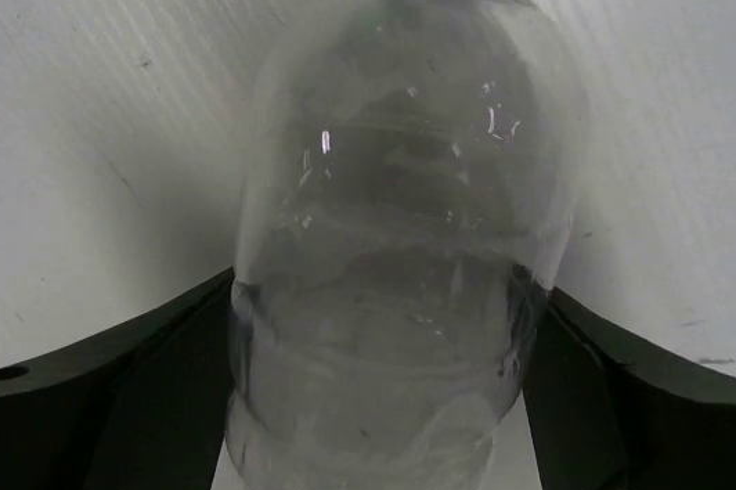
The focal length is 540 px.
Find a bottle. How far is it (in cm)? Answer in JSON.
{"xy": [421, 108], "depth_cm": 12.3}
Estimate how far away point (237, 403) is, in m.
0.138
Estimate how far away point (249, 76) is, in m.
0.130
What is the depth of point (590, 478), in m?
0.088
